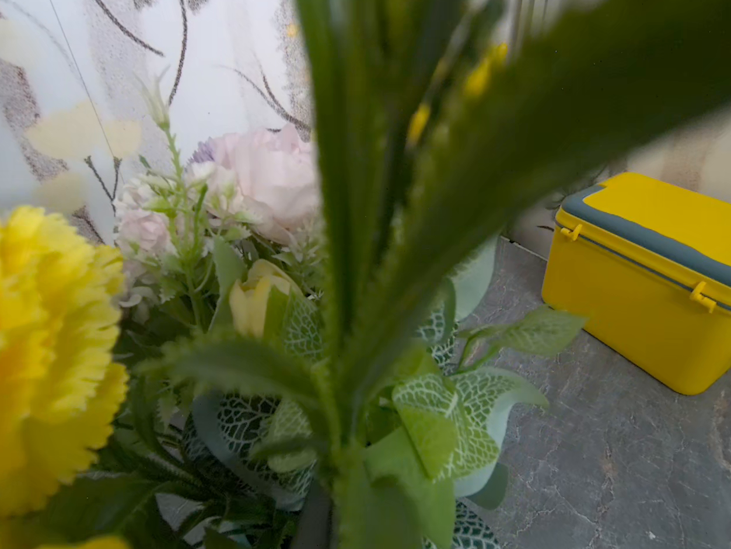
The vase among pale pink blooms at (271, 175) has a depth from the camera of 0.137 meters.
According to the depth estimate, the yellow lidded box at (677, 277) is 0.427 meters from the camera.
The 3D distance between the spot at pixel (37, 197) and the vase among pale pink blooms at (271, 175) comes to 0.331 meters.
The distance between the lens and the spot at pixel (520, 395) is 0.148 meters.
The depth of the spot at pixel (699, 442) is 0.436 meters.
